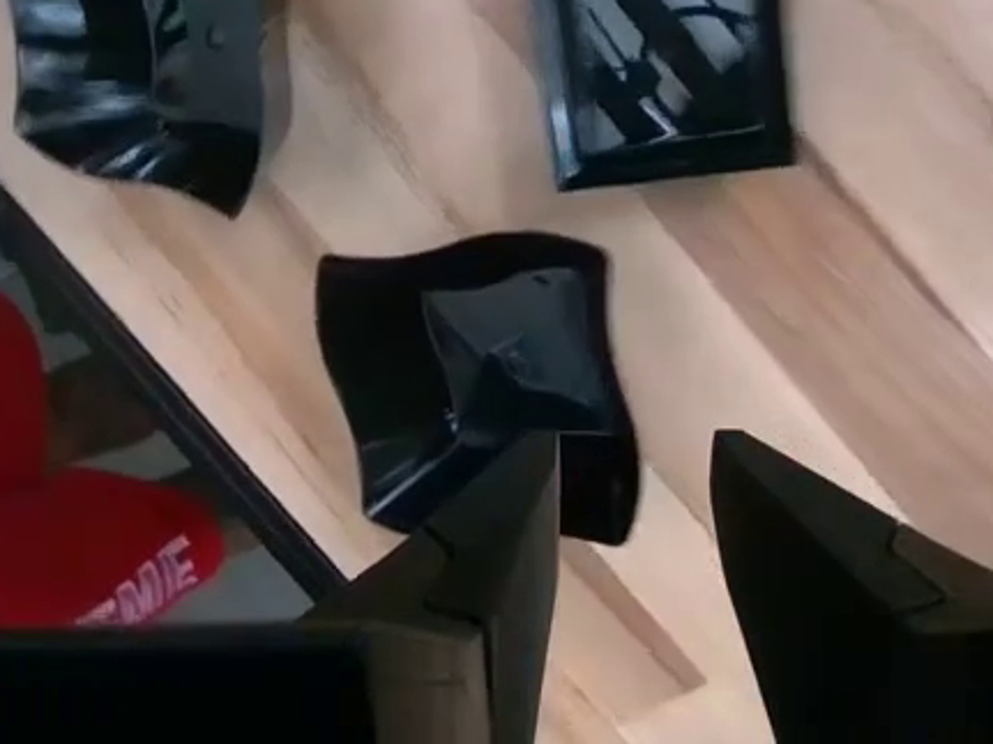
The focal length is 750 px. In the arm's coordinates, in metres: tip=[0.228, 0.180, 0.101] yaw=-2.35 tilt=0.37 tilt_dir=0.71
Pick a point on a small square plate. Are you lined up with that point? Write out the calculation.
Small square plate: at (662, 47)
Spot straight below the gripper: (757, 280)
Offset right in the picture ~ -0.029 m
Offset up in the picture ~ 0.060 m
Picture right, in the arm's axes = (cos(yaw), sin(yaw)) = (cos(-2.35), sin(-2.35)) = (-0.703, -0.711)
Picture up, in the arm's axes = (-sin(yaw), cos(yaw)) = (0.711, -0.703)
Move = offset right * picture right + offset up * picture up = -0.029 * (-0.703, -0.711) + 0.060 * (0.711, -0.703) = (0.063, -0.022) m
Goal = tip + move = (0.228, 0.180) + (0.063, -0.022) = (0.291, 0.158) m
Distance to move = sqrt(0.063**2 + (-0.022)**2) = 0.067 m
Lined up (within 0.02 m)? 0.067 >= 0.02, so no
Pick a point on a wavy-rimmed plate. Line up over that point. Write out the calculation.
Wavy-rimmed plate: at (475, 385)
Spot straight below the gripper: (757, 280)
Offset right in the picture ~ -0.072 m
Offset up in the picture ~ -0.031 m
Picture right, in the arm's axes = (cos(yaw), sin(yaw)) = (cos(-2.35), sin(-2.35)) = (-0.703, -0.711)
Picture up, in the arm's axes = (-sin(yaw), cos(yaw)) = (0.711, -0.703)
Move = offset right * picture right + offset up * picture up = -0.072 * (-0.703, -0.711) + (-0.031) * (0.711, -0.703) = (0.029, 0.073) m
Goal = tip + move = (0.228, 0.180) + (0.029, 0.073) = (0.257, 0.253) m
Distance to move = sqrt(0.029**2 + 0.073**2) = 0.079 m
Already lined up (within 0.02 m)? 0.079 >= 0.02, so no
